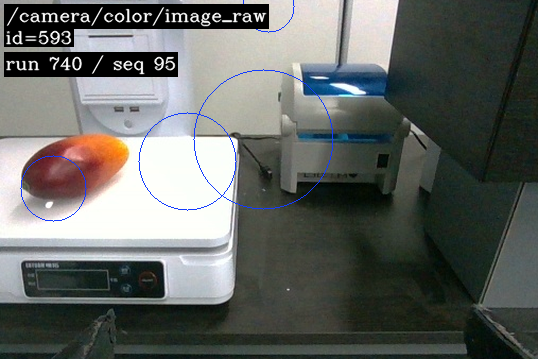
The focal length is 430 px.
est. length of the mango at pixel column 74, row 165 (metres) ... 0.11
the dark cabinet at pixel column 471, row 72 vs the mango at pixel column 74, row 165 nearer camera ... dark cabinet
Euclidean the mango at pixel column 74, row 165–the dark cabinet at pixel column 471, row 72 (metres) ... 0.36
